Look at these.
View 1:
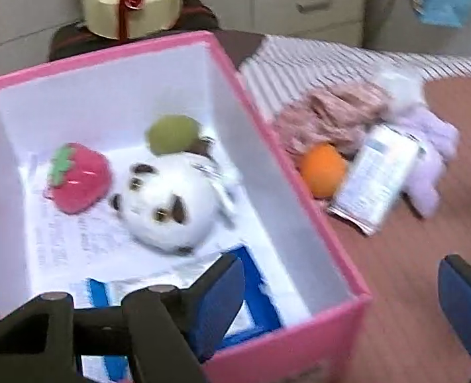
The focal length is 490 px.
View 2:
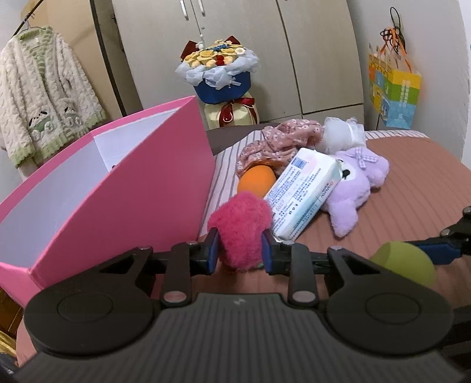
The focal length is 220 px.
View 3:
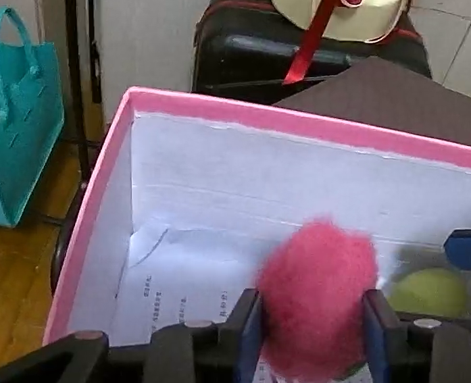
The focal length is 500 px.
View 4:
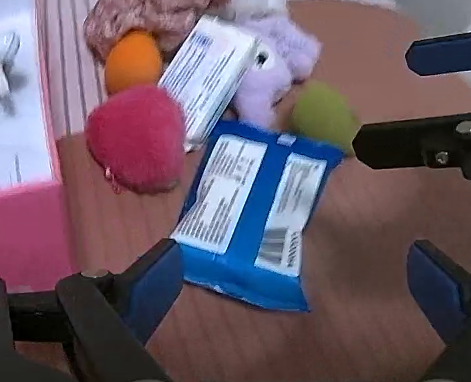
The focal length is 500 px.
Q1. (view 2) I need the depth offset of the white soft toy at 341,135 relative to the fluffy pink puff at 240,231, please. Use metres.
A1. 0.086

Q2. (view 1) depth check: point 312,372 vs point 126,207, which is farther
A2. point 126,207

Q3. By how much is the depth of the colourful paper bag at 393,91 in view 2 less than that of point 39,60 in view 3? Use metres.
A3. 0.333

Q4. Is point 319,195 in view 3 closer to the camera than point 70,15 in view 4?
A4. yes

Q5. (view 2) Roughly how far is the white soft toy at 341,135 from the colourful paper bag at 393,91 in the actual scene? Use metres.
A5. 0.482

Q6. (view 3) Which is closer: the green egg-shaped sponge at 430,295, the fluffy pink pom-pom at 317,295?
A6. fluffy pink pom-pom

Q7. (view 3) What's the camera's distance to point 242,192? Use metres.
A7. 0.229

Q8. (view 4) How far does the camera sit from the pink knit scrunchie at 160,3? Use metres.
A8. 0.316

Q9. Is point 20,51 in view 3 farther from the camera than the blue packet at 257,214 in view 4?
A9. yes

